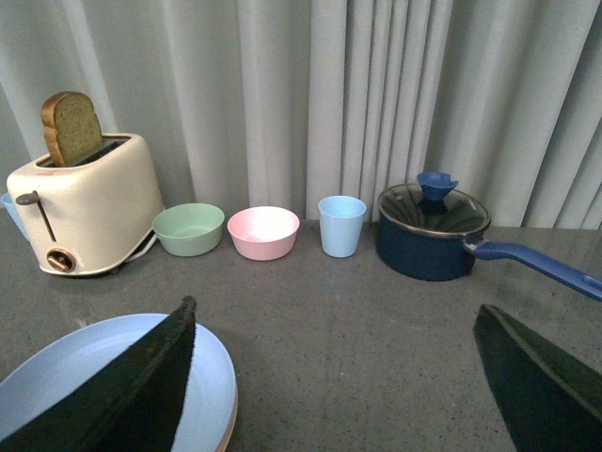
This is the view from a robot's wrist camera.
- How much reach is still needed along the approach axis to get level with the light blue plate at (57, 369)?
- Approx. 18.7 centimeters.
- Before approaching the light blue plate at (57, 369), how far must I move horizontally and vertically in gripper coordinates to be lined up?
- Left 26.5 centimeters and down 25.2 centimeters.
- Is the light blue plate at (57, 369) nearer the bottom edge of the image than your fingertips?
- Yes.
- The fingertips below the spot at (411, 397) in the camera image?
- No.
